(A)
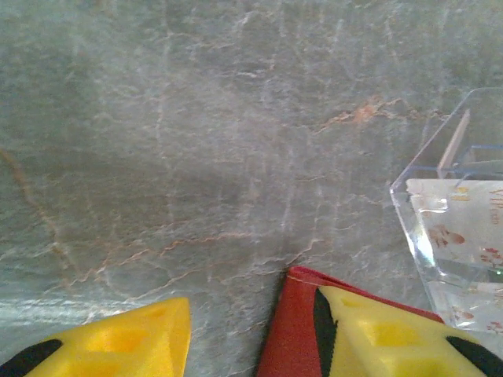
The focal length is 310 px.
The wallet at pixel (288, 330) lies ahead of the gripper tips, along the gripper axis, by 35 mm.
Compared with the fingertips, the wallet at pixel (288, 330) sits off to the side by 18 mm to the right.
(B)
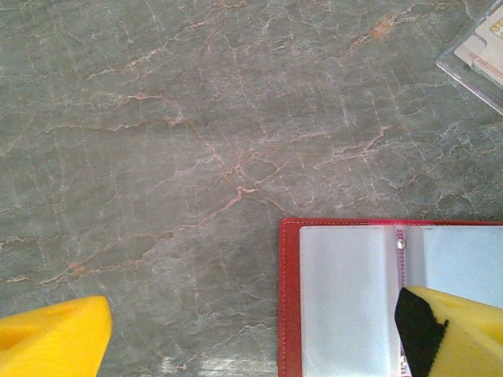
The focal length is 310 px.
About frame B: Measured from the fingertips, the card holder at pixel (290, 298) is 119 mm away.
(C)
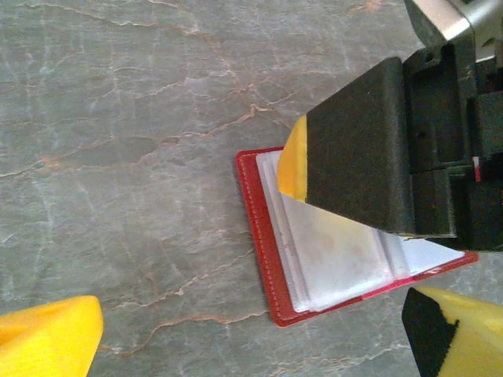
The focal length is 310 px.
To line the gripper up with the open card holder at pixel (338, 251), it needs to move 52 mm to the right.
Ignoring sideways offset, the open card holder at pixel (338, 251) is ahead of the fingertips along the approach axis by 84 mm.
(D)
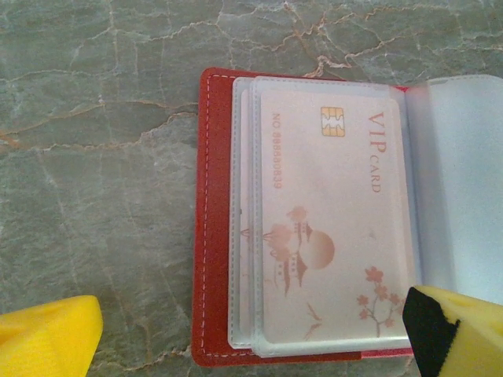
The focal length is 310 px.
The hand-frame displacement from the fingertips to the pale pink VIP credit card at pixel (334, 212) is 28 mm to the right, 18 mm up and 24 mm forward.
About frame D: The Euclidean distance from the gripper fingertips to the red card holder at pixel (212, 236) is 26 mm.
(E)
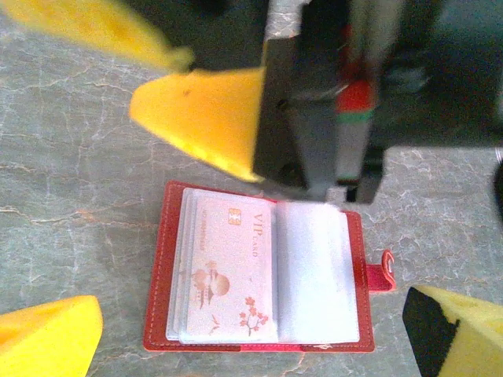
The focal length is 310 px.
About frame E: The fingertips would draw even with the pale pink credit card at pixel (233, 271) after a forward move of 85 mm.
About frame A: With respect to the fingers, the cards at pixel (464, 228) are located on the right.
